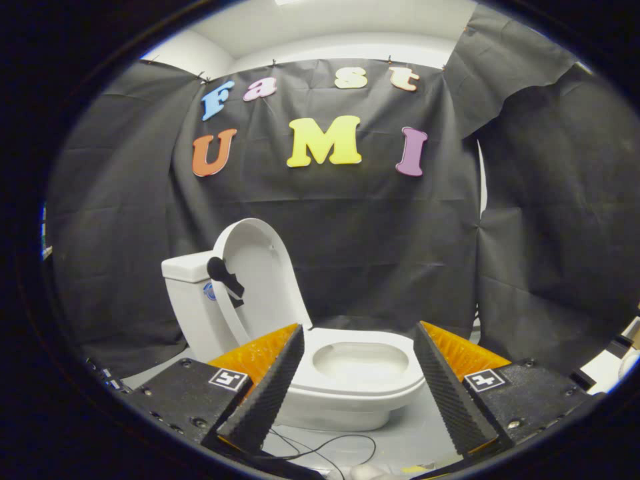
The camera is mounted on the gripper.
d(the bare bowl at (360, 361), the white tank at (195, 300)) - 56 cm
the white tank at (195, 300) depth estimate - 38 cm
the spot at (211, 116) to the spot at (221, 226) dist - 86 cm
